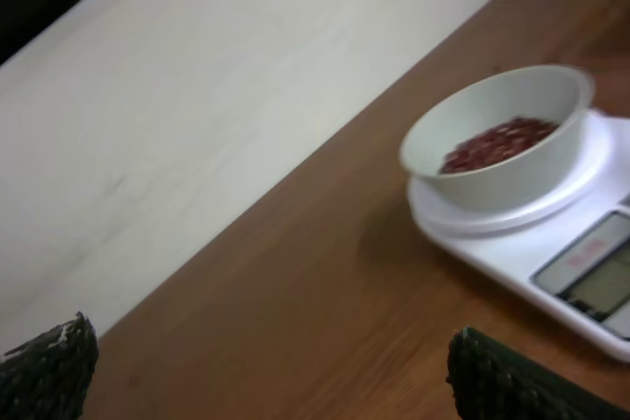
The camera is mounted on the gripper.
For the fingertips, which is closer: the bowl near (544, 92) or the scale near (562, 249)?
scale
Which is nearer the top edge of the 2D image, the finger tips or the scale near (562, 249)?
the scale near (562, 249)
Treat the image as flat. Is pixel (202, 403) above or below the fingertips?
below
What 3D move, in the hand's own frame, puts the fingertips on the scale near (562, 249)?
right by 17.5 cm, down by 5.0 cm and forward by 12.7 cm
